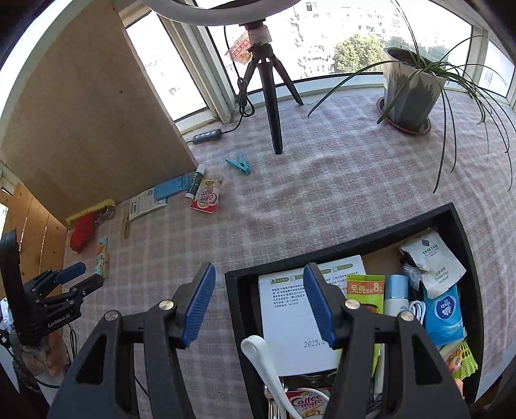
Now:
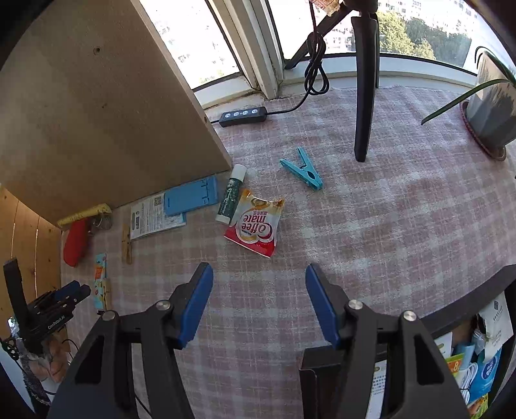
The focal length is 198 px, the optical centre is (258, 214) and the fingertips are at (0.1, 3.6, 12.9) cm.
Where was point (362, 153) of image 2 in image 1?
[278, 148]
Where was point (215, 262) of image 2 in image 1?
[184, 223]
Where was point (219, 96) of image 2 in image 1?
[193, 124]
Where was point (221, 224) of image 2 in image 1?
[188, 199]
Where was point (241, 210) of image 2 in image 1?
[200, 190]
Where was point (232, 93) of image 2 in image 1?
[201, 122]
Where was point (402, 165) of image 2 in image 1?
[310, 151]
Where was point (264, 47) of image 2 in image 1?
[218, 89]
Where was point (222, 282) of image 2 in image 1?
[187, 235]
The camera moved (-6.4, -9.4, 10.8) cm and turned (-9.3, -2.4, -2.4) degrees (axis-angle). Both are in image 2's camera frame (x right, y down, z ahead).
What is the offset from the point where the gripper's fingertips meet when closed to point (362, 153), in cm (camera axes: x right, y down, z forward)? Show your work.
Same point in image 1: (278, 148)
Lens distortion: too large to triangulate
Depth ≈ 19.0 cm
Right of the camera ≈ 11.6 cm
Down from the camera ≈ -6.8 cm
From the fingertips = (right, down, depth) - fingertips = (11.6, -6.8, 19.0) - (0.1, 3.6, 12.9) = (11.5, -10.4, 6.1) cm
Between the fingers? no
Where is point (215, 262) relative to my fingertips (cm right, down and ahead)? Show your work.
Same point in image 1: (184, 223)
Lens distortion: small
With the camera's turn undone = (184, 223) rotated by (9.3, 2.4, 2.4) degrees = (193, 188)
Disparity in y = 188 - 262 = -74 px
Pixels from centre = 188 - 214 = -26 px
Depth = (focal length × move down - pixels from centre × move ahead) / disparity = (198 × (-9.4) - (-26) × 10.8) / (-74) = (-1861.2 - (-280.8)) / (-74) = -1580.4 / (-74) = 21.4 cm
Right of the camera ≈ -4.8 cm
Down from the camera ≈ 5.3 cm
From the fingertips = (right, down, depth) - fingertips = (-4.8, 5.3, 21.4) - (0.1, 3.6, 12.9) = (-4.9, 1.7, 8.5) cm
Between the fingers? no
